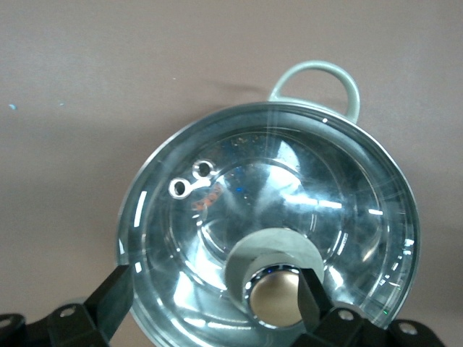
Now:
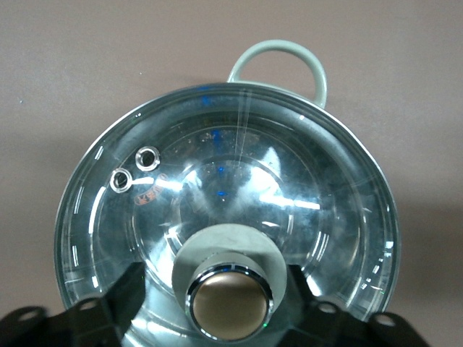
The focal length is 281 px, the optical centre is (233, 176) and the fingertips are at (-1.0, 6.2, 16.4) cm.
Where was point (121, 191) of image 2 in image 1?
[182, 198]
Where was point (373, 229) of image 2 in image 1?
[396, 230]
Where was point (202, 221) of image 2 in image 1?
[234, 219]
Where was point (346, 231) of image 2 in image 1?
[366, 229]
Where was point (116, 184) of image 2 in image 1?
[176, 192]
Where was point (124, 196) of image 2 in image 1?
[179, 200]
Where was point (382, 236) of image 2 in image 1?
[402, 236]
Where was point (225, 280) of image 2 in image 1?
[280, 277]
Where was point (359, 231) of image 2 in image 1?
[379, 230]
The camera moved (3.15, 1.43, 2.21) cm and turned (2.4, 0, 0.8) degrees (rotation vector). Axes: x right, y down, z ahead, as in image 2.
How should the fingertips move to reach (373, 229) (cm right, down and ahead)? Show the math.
In image 1: (396, 230)
Lens distortion: small
With the camera's turn undone = (396, 230) rotated by (-2.4, 0, -0.8) degrees = (398, 240)
Shift in x = 398 - 373 = 25 px
Pixels from centre = 398 - 233 = 165 px
Depth = (focal length * move right - pixels from centre * move ahead) / shift = (281 * 3.15 - 165 * 2.21) / 25 = (885.15 - 364.65) / 25 = 520.5 / 25 = 20.8 cm
Right of the camera = (x - centre x) * depth / focal length = (373 - 233) * 20.8 / 281 = 10.4 cm
Down from the camera = (y - centre y) * depth / focal length = (229 - 176) * 20.8 / 281 = 3.9 cm
Offset = (right, down, depth) - fingertips = (10.4, 3.9, 20.8) - (-1.0, 6.2, 16.4) = (11.4, -2.3, 4.4) cm
Is that point where the fingertips would close? no
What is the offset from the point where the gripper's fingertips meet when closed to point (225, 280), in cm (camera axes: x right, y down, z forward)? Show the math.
In image 1: (280, 277)
Lens distortion: small
With the camera's turn undone = (280, 277) rotated by (-2.4, 0, -0.8) degrees = (282, 290)
Shift in x = 282 - 225 = 57 px
Pixels from centre = 282 - 233 = 49 px
Depth = (focal length * move right - pixels from centre * move ahead) / shift = (281 * 3.15 - 49 * 2.21) / 57 = (885.15 - 108.29) / 57 = 776.86 / 57 = 13.6 cm
Right of the camera = (x - centre x) * depth / focal length = (225 - 233) * 13.6 / 281 = -0.4 cm
Down from the camera = (y - centre y) * depth / focal length = (280 - 176) * 13.6 / 281 = 5.0 cm
Offset = (right, down, depth) - fingertips = (-0.4, 5.0, 13.6) - (-1.0, 6.2, 16.4) = (0.6, -1.2, -2.8) cm
Is that point where the fingertips would close? maybe
